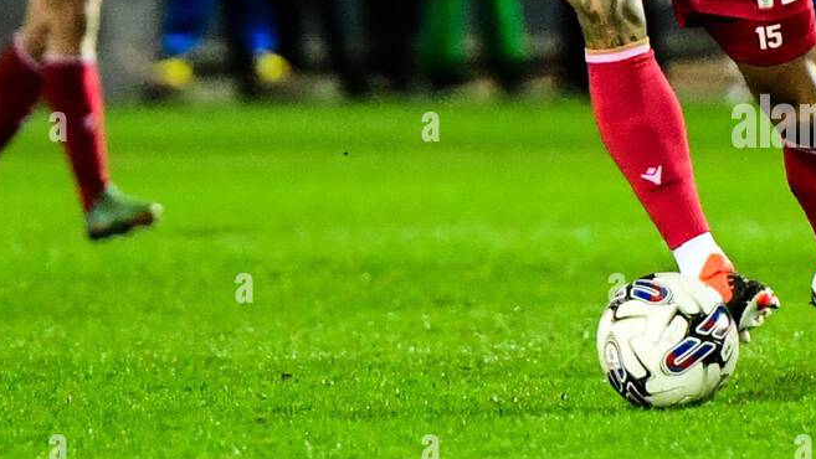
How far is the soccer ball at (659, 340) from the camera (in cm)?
539.1
